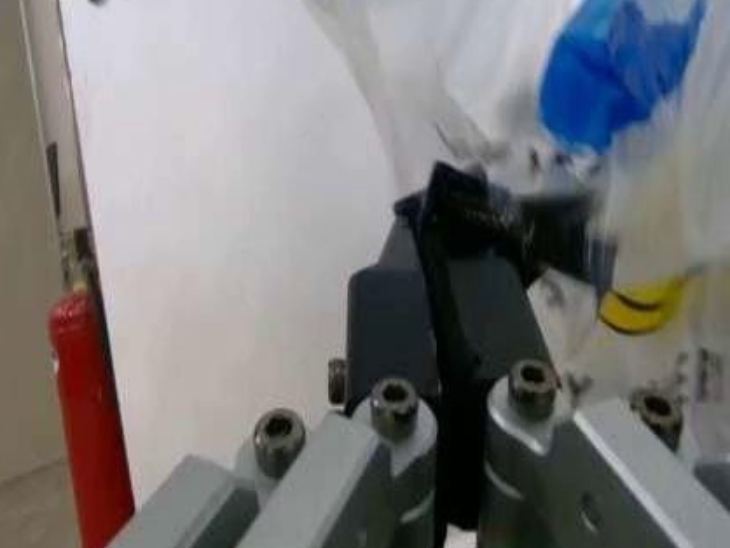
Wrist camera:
Estimate depth: point (128,264). Give it in inches. Return JSON.
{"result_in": 30.8}
Let me check the distance from point (88,524) to point (142,393). Give it in inches. Return JSON.
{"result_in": 8.9}
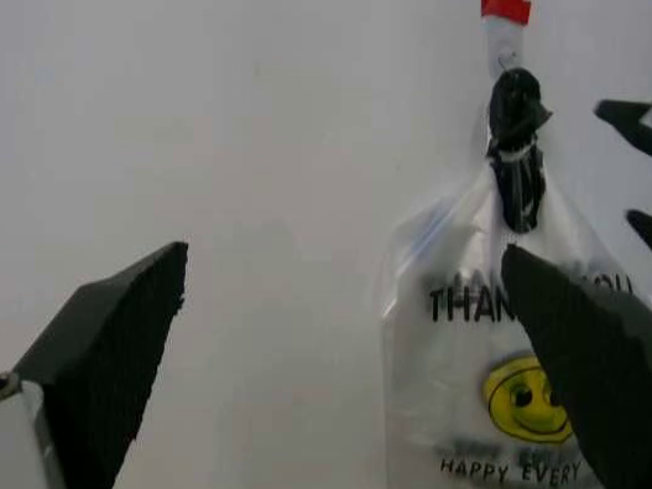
Estimate depth: point (152,450). Give it in inches. Return JSON.
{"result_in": 17.3}
Let me check the distance from point (486,270) to point (152,450). Give it in inches. Return JSON.
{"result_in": 15.9}
